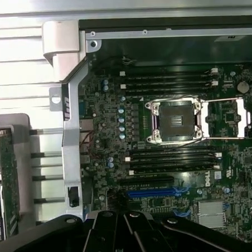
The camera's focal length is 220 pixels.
- Is it the motherboard @ x=107, y=122 or the gpu @ x=9, y=178 that's farther from the camera?
= motherboard
- closer to camera: the spot at x=5, y=140 or the spot at x=81, y=35?
= spot at x=81, y=35
- Distance between the motherboard @ x=107, y=122 and the gpu @ x=9, y=178 please
Report lengths in inches. Digits only.
= 6.7
- How much distance separates the camera from the spot at x=231, y=233, in inches? Digits only.
= 15.2
- i need the depth for the spot at x=81, y=63
Report lengths in inches. Digits only.
= 8.4
